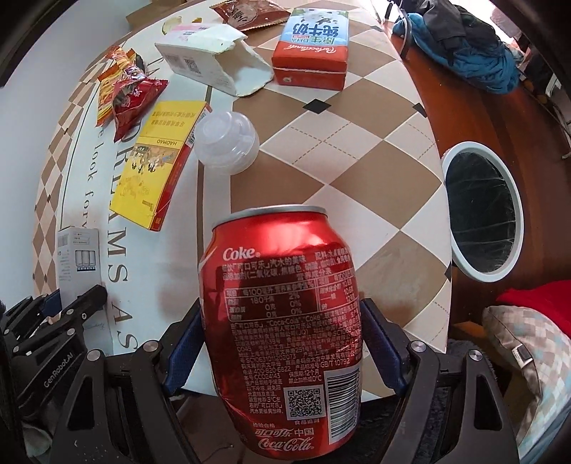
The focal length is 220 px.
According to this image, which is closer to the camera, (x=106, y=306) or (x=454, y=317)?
(x=106, y=306)

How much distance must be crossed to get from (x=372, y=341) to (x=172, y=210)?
0.138m

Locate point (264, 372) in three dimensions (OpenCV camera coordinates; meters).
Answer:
(-0.007, 0.046, 0.068)

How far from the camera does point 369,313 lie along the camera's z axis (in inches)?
3.71

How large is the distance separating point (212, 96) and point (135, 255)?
131mm

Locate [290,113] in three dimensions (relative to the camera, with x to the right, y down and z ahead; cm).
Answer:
(0.5, -8.3, 12.4)

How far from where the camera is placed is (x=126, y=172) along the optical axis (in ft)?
0.418

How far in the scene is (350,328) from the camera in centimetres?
7.5

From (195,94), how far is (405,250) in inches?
7.34

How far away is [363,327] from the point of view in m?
0.098

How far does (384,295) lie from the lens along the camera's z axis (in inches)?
4.33

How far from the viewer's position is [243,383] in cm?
6.9

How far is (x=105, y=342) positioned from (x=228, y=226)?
0.569 feet

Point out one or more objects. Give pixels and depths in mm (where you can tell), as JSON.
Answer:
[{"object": "white-rimmed bin", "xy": [464, 266], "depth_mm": 242}, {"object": "milk carton", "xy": [314, 46]}, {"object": "dented red Coke can", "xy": [278, 257], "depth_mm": 72}]

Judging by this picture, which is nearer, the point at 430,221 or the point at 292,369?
the point at 292,369

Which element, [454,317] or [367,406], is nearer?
[367,406]

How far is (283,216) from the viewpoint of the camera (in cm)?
7.9

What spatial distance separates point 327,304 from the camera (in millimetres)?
72
